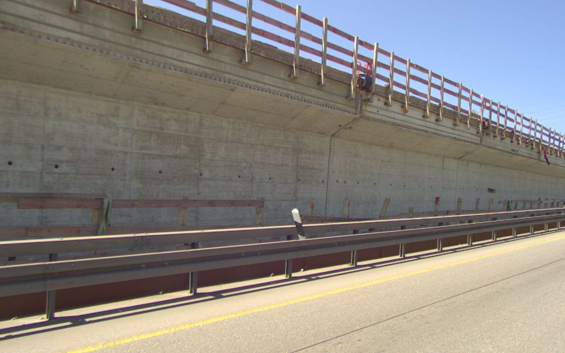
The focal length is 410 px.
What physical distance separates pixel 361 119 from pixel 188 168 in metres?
6.08

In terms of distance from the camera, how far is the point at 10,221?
714 centimetres

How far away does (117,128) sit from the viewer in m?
8.52

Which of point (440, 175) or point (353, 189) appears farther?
point (440, 175)

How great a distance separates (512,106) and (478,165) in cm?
339

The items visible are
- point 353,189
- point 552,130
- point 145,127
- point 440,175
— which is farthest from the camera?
point 552,130

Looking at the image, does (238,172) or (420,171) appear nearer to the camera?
(238,172)

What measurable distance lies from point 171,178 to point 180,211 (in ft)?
2.65

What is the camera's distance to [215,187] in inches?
407

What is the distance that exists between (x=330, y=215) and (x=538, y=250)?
5826mm

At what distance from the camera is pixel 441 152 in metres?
19.0

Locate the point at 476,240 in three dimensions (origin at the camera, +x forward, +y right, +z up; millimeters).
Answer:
(14779, 6856, -2190)

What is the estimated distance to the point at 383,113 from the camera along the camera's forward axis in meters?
13.8

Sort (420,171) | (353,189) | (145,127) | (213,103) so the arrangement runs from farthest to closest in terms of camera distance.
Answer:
(420,171)
(353,189)
(213,103)
(145,127)

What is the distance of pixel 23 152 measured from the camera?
730 centimetres

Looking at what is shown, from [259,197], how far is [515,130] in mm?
19073

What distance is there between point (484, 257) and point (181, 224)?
23.7 feet

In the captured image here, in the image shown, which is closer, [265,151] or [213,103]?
[213,103]

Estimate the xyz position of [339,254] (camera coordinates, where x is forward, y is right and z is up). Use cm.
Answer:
(955, 132, -177)

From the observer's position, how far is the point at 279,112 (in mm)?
11209

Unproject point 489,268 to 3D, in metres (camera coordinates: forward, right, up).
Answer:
(8.42, 4.17, -1.81)

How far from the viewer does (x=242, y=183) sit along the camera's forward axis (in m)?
10.9

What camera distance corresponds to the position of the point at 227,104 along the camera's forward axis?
1006 cm
